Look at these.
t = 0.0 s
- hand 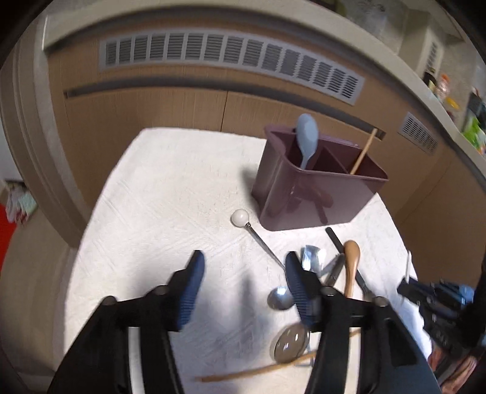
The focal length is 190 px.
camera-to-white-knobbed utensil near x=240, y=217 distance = 9 inches
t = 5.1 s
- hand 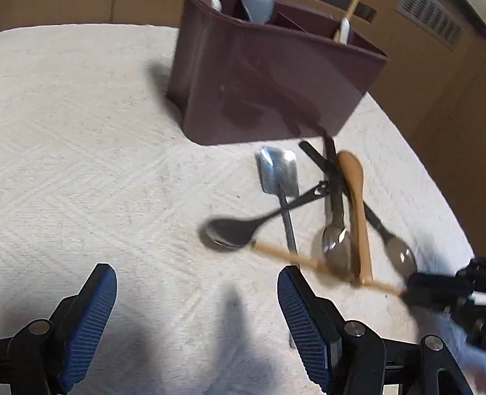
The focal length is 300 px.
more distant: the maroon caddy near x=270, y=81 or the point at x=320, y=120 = the point at x=320, y=120
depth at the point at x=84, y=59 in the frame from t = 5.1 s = 10 inches
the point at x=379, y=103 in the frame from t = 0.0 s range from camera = 13 inches
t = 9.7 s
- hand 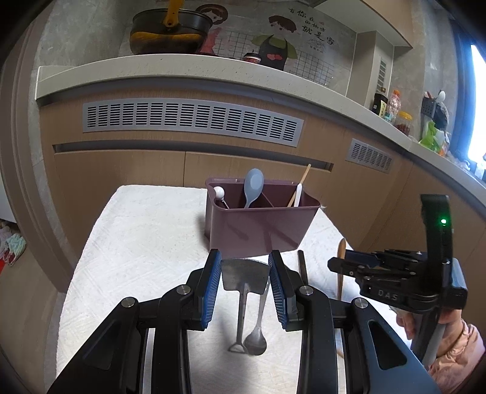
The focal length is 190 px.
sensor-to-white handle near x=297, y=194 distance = 14 inches
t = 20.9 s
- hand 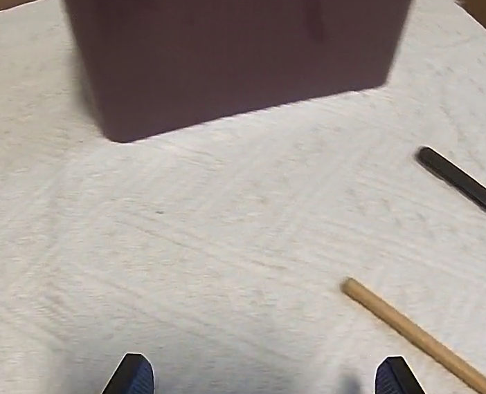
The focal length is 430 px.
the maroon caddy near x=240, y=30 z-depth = 7 inches
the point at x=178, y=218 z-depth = 7 inches
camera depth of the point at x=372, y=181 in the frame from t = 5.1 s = 11 inches
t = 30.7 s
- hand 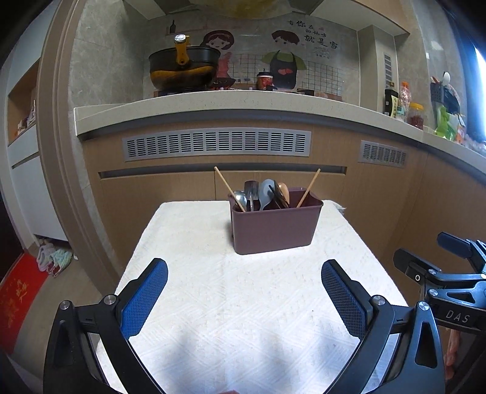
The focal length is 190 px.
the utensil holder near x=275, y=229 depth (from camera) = 14 inches
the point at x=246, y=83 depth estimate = 35 inches
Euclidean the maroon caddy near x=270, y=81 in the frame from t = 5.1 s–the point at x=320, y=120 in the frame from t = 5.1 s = 3 inches
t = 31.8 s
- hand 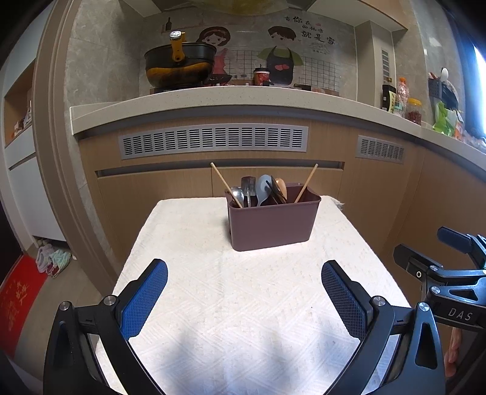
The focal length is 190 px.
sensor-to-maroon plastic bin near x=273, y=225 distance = 14 inches
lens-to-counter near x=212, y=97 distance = 17 inches
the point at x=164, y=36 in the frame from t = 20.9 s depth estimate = 7 inches
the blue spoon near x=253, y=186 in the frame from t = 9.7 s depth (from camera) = 12 inches
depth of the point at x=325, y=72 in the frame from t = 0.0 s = 11 inches
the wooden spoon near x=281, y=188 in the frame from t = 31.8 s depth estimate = 16 inches
